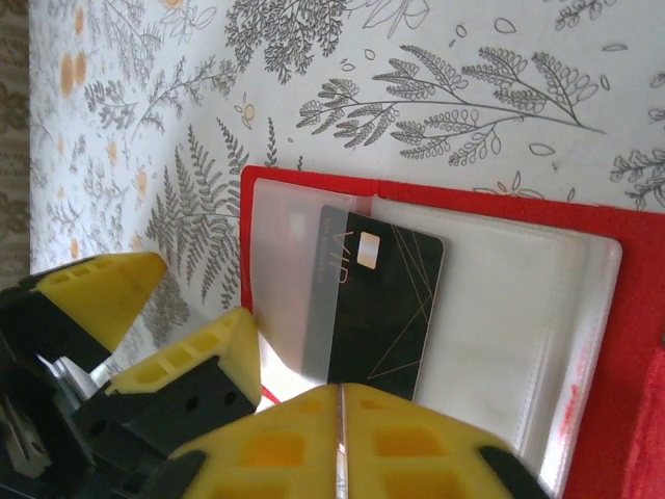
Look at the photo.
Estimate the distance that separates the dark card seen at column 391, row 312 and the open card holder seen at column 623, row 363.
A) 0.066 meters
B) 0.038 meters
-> A)
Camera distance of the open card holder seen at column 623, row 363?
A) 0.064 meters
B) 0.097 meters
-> B)
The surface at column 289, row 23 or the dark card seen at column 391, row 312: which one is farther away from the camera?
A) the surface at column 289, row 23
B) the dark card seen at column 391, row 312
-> A)
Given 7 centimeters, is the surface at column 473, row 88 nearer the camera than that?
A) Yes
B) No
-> B)
